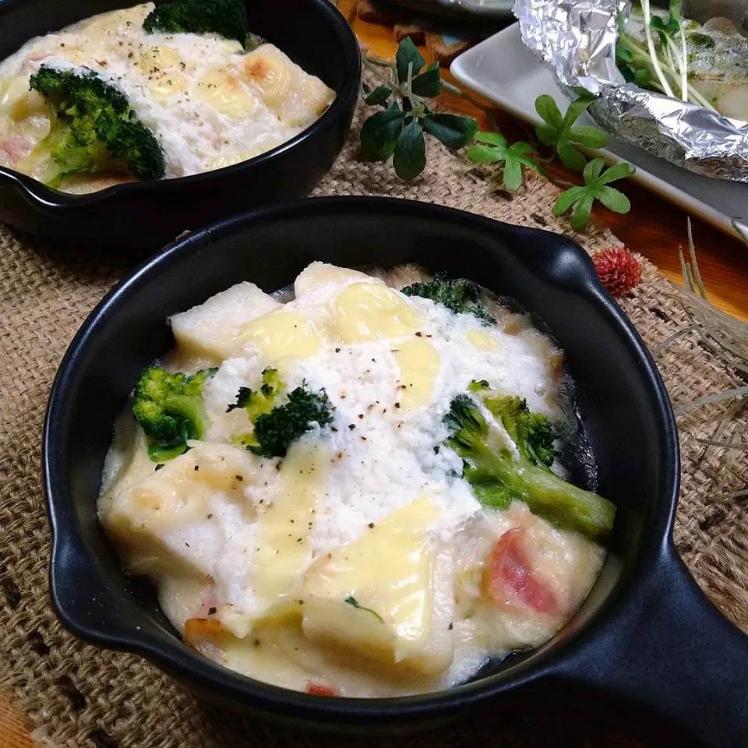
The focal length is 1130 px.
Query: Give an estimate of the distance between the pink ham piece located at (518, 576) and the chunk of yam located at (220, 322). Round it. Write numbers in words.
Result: Eleven centimetres
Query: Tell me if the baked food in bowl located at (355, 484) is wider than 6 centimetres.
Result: Yes
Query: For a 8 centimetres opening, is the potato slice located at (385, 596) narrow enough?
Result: Yes
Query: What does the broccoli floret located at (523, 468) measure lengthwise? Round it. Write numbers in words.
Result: Five centimetres
